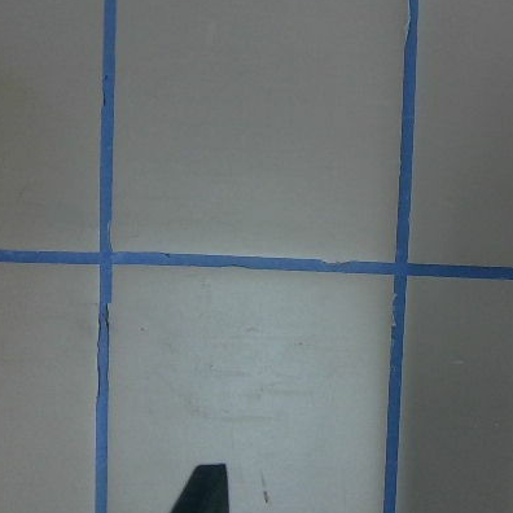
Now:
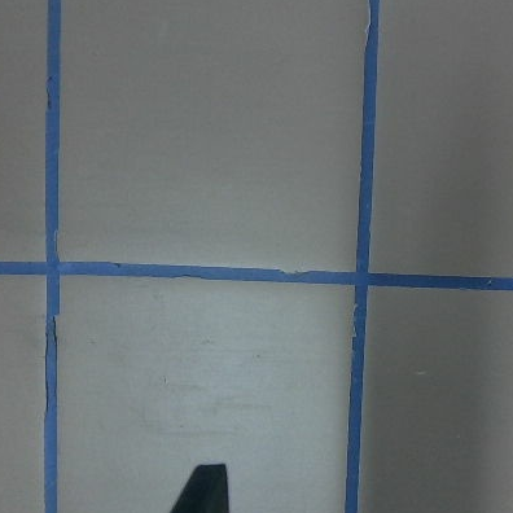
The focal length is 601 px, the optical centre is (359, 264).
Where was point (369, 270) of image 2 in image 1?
[409, 260]
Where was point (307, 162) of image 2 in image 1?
[348, 155]
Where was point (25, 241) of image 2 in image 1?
[80, 232]
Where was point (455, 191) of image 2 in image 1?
[493, 182]
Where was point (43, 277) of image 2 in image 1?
[96, 267]
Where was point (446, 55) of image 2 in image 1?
[484, 50]
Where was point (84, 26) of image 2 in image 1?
[138, 28]
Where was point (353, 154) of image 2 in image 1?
[392, 148]
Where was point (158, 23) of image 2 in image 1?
[207, 24]
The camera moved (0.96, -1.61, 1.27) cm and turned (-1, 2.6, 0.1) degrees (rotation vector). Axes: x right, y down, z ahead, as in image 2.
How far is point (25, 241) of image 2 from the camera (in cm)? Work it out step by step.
Same point in image 1: (80, 232)
Lens distortion: small
With the camera's turn undone = (80, 232) rotated by (1, -2.6, -0.1) degrees = (46, 221)
Shift in x = 46 - 25 = 21 px
Pixels from centre = 46 - 359 = -313 px
Depth = (focal length * move right - pixels from centre * move ahead) / shift = (601 * 0.96 - (-313) * 1.27) / 21 = (576.96 - (-397.51)) / 21 = 974.47 / 21 = 46.4 cm
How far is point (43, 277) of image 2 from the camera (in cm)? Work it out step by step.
Same point in image 1: (96, 267)
Lens distortion: small
With the camera's turn undone = (96, 267) rotated by (1, -2.6, -0.1) degrees = (63, 257)
Shift in x = 63 - 43 = 20 px
Pixels from centre = 63 - 359 = -296 px
Depth = (focal length * move right - pixels from centre * move ahead) / shift = (601 * 0.96 - (-296) * 1.27) / 20 = (576.96 - (-375.92)) / 20 = 952.88 / 20 = 47.6 cm
